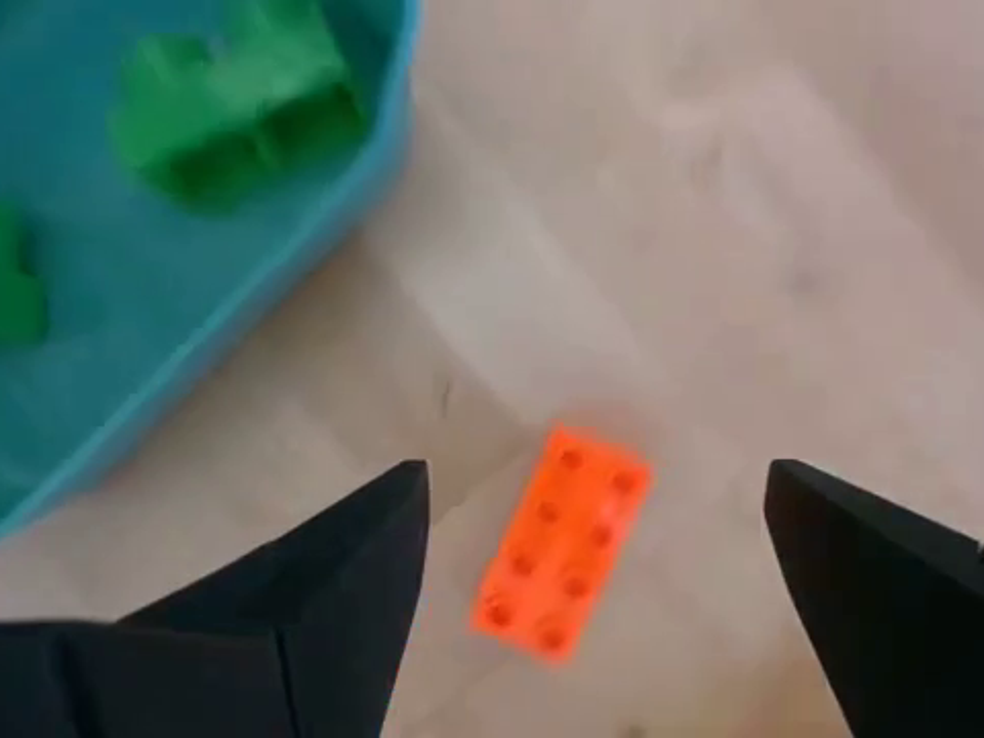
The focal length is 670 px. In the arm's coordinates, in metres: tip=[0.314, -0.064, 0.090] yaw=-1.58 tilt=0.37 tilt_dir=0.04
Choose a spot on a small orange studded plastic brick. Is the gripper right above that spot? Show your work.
Small orange studded plastic brick: at (562, 538)
Spot straight below the gripper: (578, 441)
Error right in the image ≈ -0.004 m
Error up in the image ≈ -0.027 m
Image right, in the arm's axes = (cos(yaw), sin(yaw)) = (cos(-1.58), sin(-1.58)) = (-0.009, -1.000)
Image up, in the arm's axes = (-sin(yaw), cos(yaw)) = (1.000, -0.009)
Move = error right × image right + error up × image up = -0.004 × (-0.009, -1.000) + (-0.027) × (1.000, -0.009) = (-0.027, 0.004) m
New position = tip + move = (0.314, -0.064) + (-0.027, 0.004) = (0.287, -0.060) m
Length of the move = √((-0.027)² + 0.004²) = 0.027 m
Lined up (within 0.02 m)? 0.027 ≥ 0.02, so no
